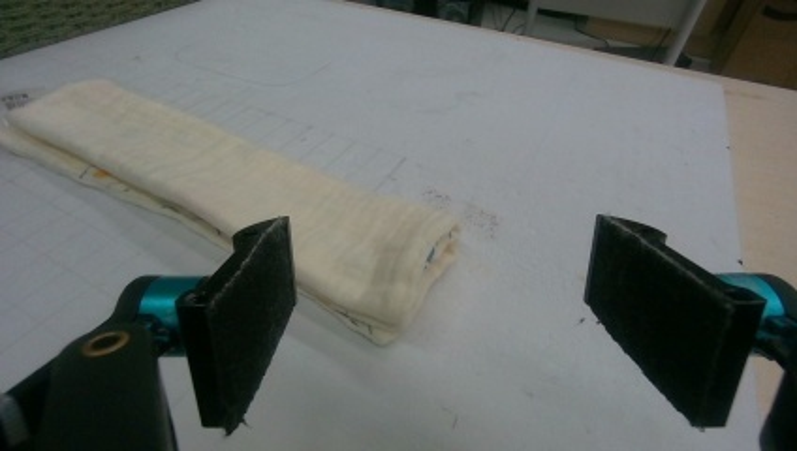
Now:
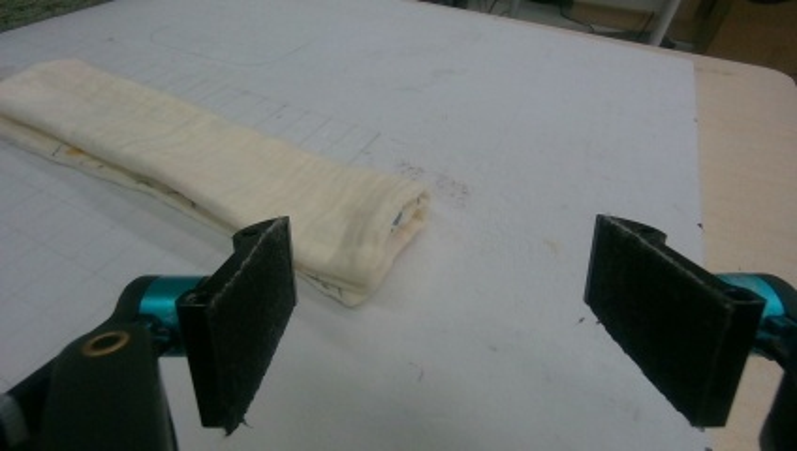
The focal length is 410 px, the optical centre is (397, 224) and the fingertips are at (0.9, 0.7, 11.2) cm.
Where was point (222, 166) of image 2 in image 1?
[249, 193]
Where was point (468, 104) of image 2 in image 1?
[494, 128]
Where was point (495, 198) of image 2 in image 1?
[525, 229]
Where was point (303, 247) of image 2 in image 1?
[333, 282]
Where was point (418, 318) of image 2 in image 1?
[450, 359]
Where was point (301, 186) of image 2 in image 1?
[329, 216]
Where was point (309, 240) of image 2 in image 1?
[339, 275]
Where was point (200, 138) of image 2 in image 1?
[226, 162]
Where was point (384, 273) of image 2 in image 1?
[415, 311]
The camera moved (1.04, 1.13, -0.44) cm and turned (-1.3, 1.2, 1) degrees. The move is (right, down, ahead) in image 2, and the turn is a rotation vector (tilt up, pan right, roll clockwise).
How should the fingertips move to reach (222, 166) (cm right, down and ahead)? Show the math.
Match in image 1: (249, 193)
Lens distortion: small
Corrected for the turn = (249, 193) rotated by (1.3, -1.2, -1) degrees = (238, 186)
Shift in y = 186 - 166 = 20 px
Pixels from centre = 186 - 224 = -38 px
Depth = (focal length * move down - pixels from centre * move ahead) / shift = (410 * 1.13 - (-38) * (-0.44)) / 20 = (463.3 - 16.72) / 20 = 446.58 / 20 = 22.3 cm
Right of the camera = (x - centre x) * depth / focal length = (222 - 397) * 22.3 / 410 = -9.5 cm
Down from the camera = (y - centre y) * depth / focal length = (166 - 224) * 22.3 / 410 = -3.2 cm
Offset = (right, down, depth) - fingertips = (-9.5, -3.2, 22.3) - (0.9, 0.7, 11.2) = (-10.4, -3.9, 11.1) cm
Between the fingers? no
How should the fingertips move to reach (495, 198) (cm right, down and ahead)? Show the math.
Match in image 1: (525, 229)
Lens distortion: small
Corrected for the turn = (525, 229) rotated by (1.3, -1.2, -1) degrees = (516, 218)
Shift in x = 516 - 495 = 21 px
Pixels from centre = 516 - 397 = 119 px
Depth = (focal length * move right - pixels from centre * move ahead) / shift = (410 * 1.04 - 119 * (-0.44)) / 21 = (426.4 - (-52.36)) / 21 = 478.76 / 21 = 22.8 cm
Right of the camera = (x - centre x) * depth / focal length = (495 - 397) * 22.8 / 410 = 5.4 cm
Down from the camera = (y - centre y) * depth / focal length = (198 - 224) * 22.8 / 410 = -1.4 cm
Offset = (right, down, depth) - fingertips = (5.4, -1.4, 22.8) - (0.9, 0.7, 11.2) = (4.5, -2.1, 11.6) cm
Between the fingers? no
